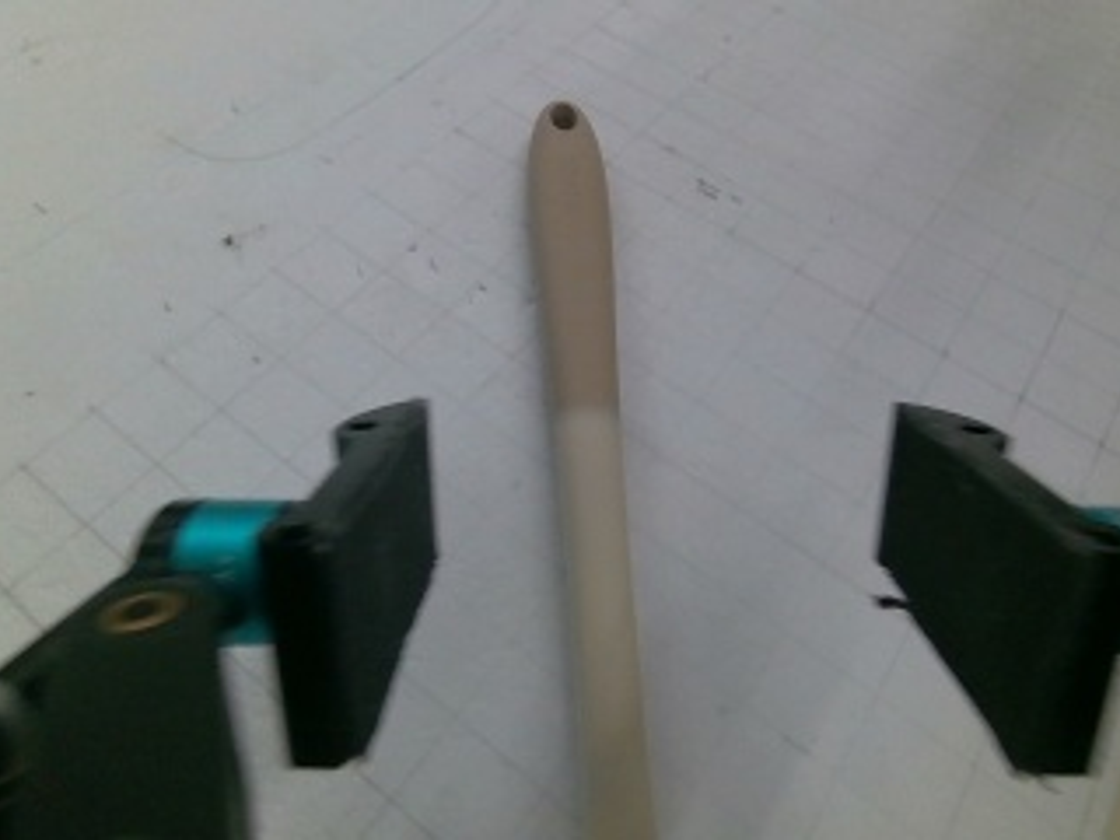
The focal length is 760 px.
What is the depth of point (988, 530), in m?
0.083
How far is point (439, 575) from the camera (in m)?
0.175
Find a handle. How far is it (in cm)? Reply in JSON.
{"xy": [572, 264], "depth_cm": 21.1}
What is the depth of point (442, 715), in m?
0.160
